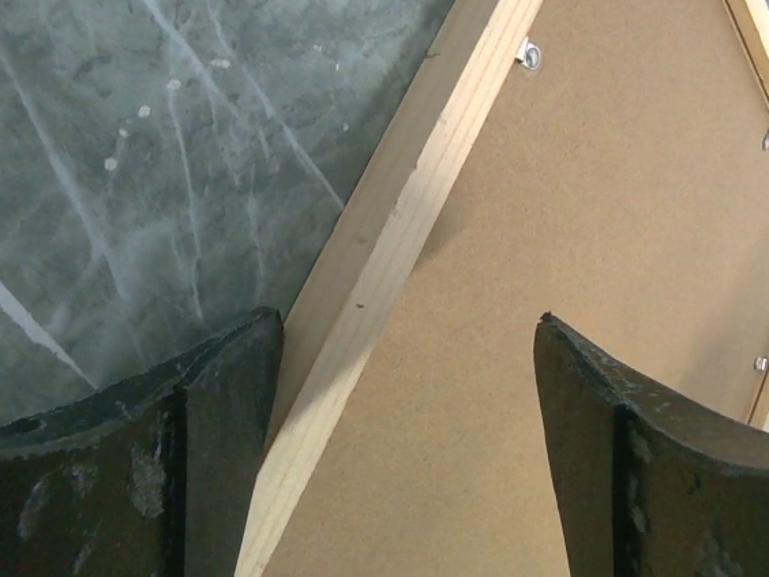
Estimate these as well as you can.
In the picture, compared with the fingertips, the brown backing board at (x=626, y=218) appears higher.
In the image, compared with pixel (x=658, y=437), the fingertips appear higher.
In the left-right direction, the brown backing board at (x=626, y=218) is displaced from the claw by 8.8 centimetres to the right.
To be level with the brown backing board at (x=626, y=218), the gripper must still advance 8.8 centimetres.
